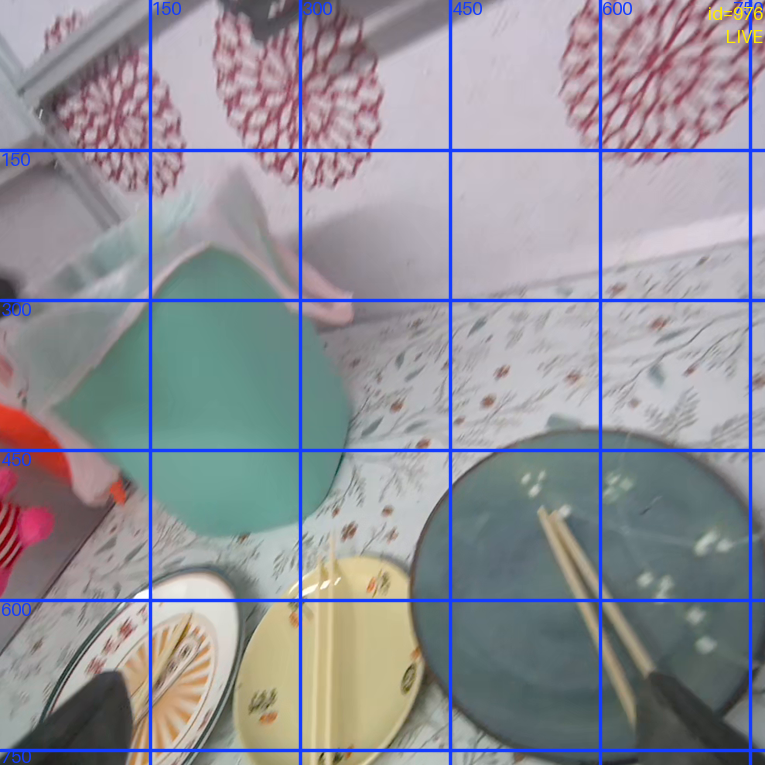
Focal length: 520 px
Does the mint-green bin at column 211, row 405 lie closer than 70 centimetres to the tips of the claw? Yes
